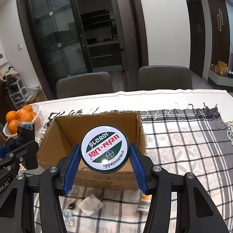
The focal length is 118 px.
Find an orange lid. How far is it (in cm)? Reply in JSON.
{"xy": [146, 197], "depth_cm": 21.2}
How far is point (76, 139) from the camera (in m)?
0.368
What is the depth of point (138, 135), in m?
0.272
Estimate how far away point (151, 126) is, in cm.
42.1
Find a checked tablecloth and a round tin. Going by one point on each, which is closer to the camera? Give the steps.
Checked tablecloth: pixel (188, 156), depth ≈ 28.8 cm
Round tin: pixel (104, 150), depth ≈ 9.7 cm
Depths: 9.7 < 28.8
Closer to the camera: round tin
